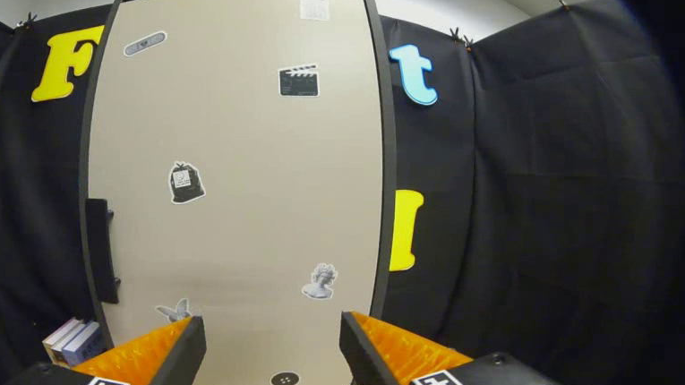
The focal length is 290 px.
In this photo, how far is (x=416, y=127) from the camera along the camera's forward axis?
945mm

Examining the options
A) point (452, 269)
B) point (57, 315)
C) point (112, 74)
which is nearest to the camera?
point (112, 74)

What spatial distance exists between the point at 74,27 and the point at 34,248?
0.877 meters

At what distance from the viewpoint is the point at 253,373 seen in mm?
315

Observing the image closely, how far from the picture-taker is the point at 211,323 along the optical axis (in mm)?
296

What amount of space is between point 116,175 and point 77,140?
586 millimetres

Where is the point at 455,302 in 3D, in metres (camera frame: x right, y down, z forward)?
(0.473, 0.481, 1.034)

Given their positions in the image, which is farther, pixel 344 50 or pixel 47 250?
pixel 47 250

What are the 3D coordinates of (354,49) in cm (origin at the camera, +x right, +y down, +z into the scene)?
(2.5, -20.2, 32.8)

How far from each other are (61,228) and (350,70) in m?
0.856

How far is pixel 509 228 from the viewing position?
0.905 m

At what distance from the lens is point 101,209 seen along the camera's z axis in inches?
9.67

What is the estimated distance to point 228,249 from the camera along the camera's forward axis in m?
0.298

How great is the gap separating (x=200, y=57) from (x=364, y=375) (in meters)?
0.367

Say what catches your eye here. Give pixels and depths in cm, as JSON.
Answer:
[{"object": "tall beige shoe cabinet door", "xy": [235, 201], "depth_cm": 29.9}]

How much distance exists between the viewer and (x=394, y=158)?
345 mm

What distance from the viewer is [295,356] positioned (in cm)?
32.8

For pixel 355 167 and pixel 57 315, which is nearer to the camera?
pixel 355 167
